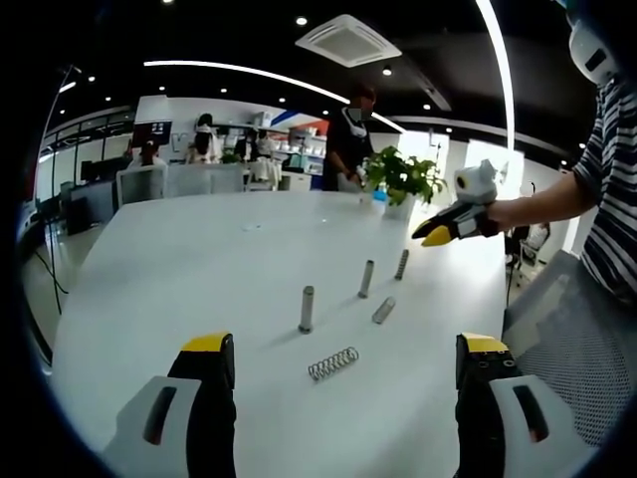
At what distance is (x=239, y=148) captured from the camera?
319.3 cm

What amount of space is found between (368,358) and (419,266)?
0.309 m

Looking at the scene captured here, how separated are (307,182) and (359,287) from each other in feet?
11.384

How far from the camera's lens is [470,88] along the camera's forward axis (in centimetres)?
219.4

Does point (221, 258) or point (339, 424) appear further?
point (221, 258)

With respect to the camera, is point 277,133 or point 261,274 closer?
point 261,274

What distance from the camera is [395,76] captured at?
2.686 metres

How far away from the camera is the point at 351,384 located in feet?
0.544

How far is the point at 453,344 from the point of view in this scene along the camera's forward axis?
22.7 centimetres

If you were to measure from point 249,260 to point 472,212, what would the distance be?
40.2 centimetres

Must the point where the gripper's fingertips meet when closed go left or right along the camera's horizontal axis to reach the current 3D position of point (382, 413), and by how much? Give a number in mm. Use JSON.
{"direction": "right", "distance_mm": 36}

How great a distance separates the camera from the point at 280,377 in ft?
0.529

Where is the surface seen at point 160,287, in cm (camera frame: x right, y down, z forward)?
(-26.2, 6.2, 22.6)

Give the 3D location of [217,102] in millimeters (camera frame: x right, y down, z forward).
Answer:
(-2793, -3341, 3458)

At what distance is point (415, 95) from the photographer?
125.07 inches

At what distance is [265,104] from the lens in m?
3.958

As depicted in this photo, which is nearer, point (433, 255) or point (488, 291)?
point (488, 291)

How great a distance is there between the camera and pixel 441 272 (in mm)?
438

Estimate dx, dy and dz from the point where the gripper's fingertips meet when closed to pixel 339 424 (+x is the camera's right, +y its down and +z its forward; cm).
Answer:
(-0.1, 8.6, 0.9)

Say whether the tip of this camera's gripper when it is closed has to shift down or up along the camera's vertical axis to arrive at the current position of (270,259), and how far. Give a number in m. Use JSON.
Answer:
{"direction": "up", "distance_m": 0.032}

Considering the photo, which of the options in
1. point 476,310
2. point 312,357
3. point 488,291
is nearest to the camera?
point 312,357

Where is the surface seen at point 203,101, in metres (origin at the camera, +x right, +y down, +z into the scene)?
(-3.101, -3.345, 3.264)

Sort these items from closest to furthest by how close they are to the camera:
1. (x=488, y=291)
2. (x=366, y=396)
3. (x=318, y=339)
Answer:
(x=366, y=396) → (x=318, y=339) → (x=488, y=291)

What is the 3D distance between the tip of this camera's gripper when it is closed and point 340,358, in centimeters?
10.1

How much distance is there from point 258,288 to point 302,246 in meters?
0.188

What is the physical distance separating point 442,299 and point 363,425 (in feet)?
0.883

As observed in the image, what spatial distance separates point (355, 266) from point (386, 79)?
4.021m
